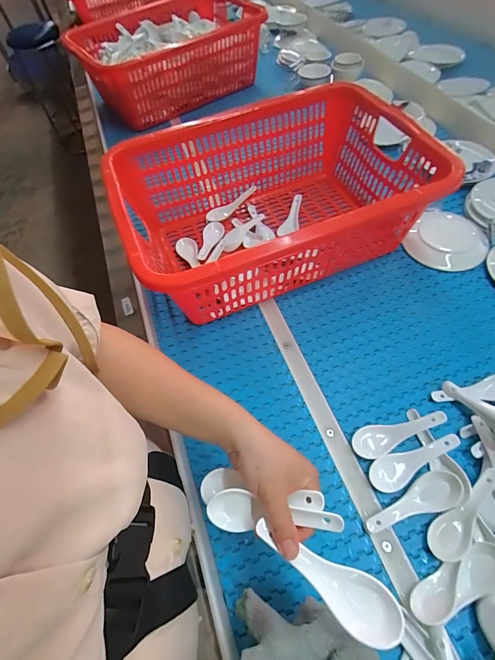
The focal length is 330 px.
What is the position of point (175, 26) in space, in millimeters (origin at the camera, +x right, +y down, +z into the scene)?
(-209, -884, 962)

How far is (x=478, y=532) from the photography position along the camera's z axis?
1.284ft

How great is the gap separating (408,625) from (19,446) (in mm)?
432

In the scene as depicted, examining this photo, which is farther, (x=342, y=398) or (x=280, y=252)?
(x=342, y=398)

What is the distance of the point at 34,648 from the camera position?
0.506 feet

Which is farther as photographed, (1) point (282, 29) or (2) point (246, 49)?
(1) point (282, 29)

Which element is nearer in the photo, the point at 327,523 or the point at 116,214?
the point at 327,523

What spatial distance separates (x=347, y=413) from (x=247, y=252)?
276 millimetres

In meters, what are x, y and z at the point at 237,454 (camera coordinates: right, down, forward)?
(-0.010, 0.119, 0.315)

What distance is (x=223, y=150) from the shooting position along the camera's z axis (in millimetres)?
656

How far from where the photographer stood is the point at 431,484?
41.4cm

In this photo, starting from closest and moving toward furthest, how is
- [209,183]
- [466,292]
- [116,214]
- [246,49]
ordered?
[116,214] < [466,292] < [209,183] < [246,49]

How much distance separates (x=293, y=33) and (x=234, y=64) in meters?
0.378

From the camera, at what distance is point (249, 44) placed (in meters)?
0.989

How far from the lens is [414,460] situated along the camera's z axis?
1.436 feet

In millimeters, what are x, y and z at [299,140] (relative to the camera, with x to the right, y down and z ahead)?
(110, -400, 697)

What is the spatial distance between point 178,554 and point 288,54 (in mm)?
1466

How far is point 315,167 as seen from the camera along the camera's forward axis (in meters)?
0.803

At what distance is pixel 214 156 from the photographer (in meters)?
0.656

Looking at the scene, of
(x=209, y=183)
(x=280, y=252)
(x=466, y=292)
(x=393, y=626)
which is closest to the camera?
(x=393, y=626)

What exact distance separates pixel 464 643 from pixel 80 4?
1.965m

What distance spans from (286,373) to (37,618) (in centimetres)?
41.0

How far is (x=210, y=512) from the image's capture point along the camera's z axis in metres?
0.315
